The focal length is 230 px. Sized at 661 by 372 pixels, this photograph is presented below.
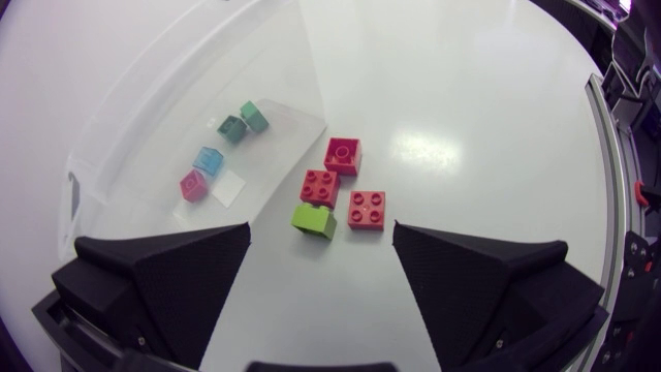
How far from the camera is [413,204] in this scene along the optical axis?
20.9 cm

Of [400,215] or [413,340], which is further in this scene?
[400,215]

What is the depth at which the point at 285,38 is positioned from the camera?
6.40 inches

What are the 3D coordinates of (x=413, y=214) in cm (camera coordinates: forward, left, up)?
(20.4, -8.7, -4.3)

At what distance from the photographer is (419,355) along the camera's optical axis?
0.456 feet

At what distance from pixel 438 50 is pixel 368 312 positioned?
0.365 meters

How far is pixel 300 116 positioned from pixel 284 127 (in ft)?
0.072

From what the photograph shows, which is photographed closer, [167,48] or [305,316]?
[305,316]

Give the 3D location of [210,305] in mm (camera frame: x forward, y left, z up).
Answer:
(66, 39, -48)

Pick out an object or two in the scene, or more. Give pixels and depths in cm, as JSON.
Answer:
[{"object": "lime brick", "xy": [313, 218], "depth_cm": 19.8}]

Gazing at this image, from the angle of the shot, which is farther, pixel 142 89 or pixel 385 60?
pixel 385 60

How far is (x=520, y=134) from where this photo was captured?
0.201m

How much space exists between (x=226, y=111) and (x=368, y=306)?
0.642 ft

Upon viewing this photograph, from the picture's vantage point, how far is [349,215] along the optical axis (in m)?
0.201

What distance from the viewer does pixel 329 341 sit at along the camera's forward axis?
168mm

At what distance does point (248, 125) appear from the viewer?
0.591 ft

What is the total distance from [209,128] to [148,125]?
0.054m

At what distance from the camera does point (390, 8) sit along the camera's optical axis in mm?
399
